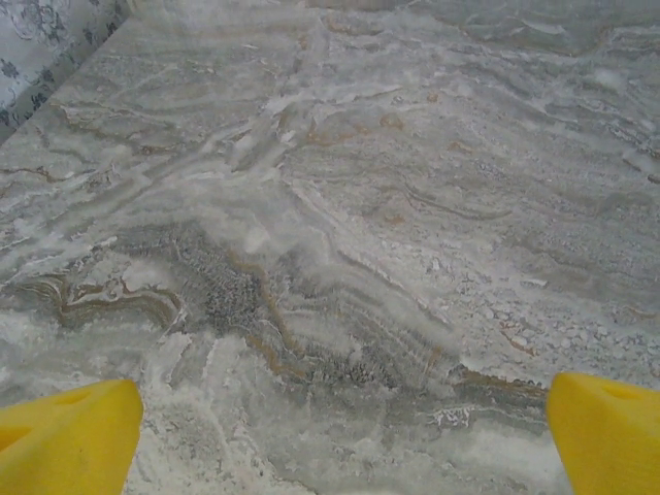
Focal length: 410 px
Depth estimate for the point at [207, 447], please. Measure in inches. 5.5 in, roughly.
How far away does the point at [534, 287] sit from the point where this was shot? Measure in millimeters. 167 mm from the camera.
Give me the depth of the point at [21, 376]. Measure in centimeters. Roughly 15.8 cm from the viewpoint.
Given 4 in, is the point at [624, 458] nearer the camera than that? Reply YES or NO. YES.
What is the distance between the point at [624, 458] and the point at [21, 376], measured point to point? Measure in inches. Around 7.7 in, point to point.
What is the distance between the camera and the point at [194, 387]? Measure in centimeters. Roughly 15.2 cm from the viewpoint.
